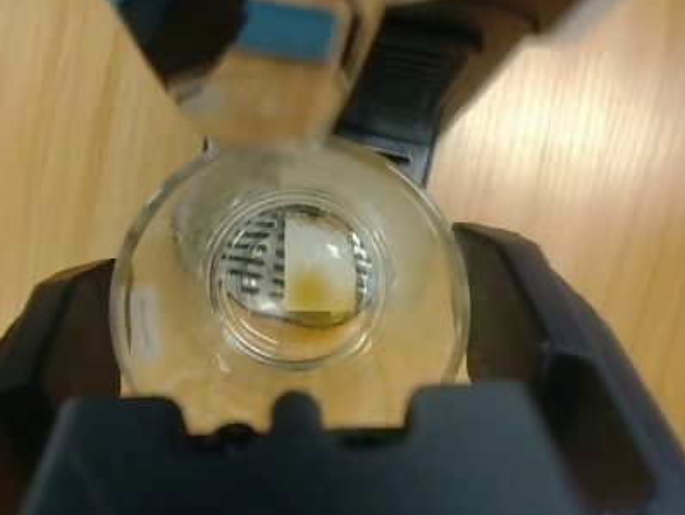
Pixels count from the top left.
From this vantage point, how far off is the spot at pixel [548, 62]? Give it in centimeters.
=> 21.8
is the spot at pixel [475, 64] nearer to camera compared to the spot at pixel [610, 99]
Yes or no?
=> Yes.
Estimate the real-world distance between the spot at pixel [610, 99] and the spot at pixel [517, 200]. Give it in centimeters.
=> 5.3
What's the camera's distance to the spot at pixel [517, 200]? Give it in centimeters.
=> 21.8
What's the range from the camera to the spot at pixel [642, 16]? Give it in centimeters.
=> 21.8
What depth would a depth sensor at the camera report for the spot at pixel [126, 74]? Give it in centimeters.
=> 21.4
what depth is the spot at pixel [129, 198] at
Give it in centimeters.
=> 21.5
